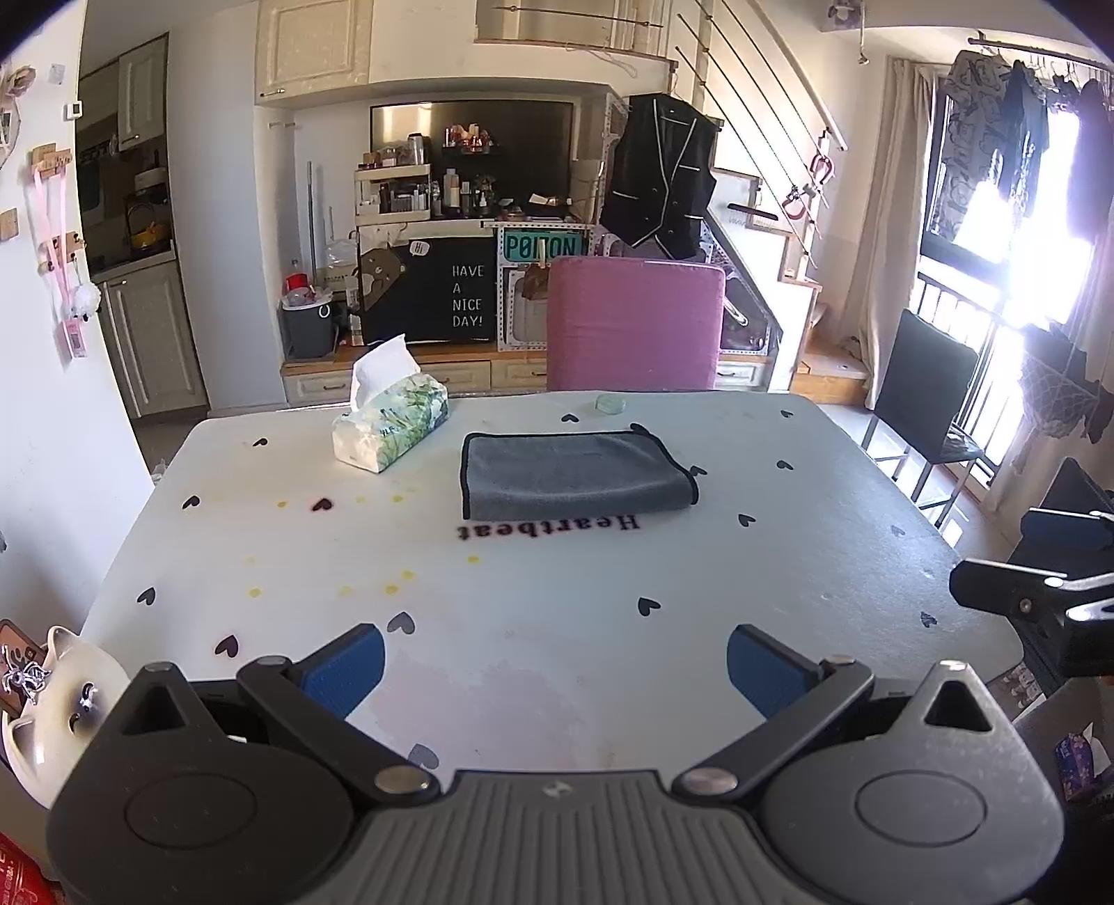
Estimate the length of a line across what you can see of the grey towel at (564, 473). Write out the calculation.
Real size ~ 29.7 cm
Edges: (461, 479), (682, 467)
Size in the image = sqrt((682 - 461)**2 + (479 - 467)**2) = 221 px
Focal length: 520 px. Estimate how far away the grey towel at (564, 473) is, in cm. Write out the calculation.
Depth = focal length * real size / size in the image = 520 * 29.7 / 221 = 69.9 cm
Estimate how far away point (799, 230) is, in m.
2.05
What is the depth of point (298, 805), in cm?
5.2
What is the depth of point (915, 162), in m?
1.89
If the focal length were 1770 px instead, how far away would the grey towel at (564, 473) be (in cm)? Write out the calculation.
Depth = focal length * real size / size in the image = 1770 * 29.7 / 221 = 237.9 cm
